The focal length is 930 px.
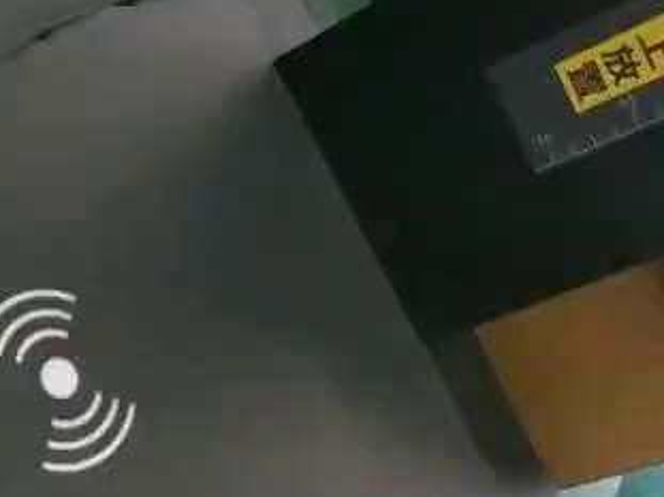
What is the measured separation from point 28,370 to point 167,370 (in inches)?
1.71

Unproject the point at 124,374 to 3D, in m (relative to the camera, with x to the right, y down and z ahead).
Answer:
(-0.057, 0.035, 0.292)

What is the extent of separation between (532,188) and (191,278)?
125 mm

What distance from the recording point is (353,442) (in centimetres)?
34.8

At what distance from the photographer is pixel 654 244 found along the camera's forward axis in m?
0.329

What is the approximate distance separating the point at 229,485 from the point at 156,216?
0.089m

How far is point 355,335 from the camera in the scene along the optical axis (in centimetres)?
37.0

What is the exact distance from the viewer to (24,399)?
26.8cm

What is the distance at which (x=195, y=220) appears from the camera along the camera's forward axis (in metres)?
0.335

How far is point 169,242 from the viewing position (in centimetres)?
32.3

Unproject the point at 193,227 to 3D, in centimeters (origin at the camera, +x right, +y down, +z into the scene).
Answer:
(-4.5, -0.8, 33.3)

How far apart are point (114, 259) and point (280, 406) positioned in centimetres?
7.4

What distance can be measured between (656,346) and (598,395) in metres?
0.036

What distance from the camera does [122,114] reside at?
33.0 cm

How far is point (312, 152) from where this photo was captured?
39.5 centimetres

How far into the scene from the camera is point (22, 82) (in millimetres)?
307

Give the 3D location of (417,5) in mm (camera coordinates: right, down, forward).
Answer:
(32, -91, 343)

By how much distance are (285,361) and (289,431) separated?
2.5 centimetres
